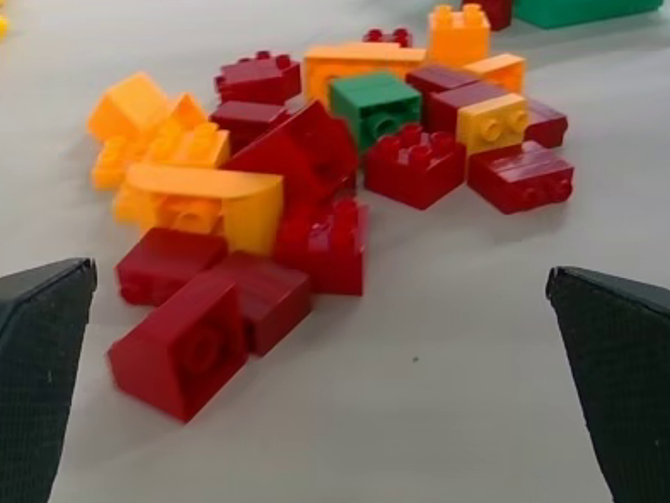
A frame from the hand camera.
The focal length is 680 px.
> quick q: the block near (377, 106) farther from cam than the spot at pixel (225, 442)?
yes
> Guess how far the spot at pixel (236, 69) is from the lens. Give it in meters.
0.354
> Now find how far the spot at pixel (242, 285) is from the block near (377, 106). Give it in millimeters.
112
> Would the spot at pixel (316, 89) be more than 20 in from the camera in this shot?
no
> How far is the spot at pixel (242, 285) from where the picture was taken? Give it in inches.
8.4
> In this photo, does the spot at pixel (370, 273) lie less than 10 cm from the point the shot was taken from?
no
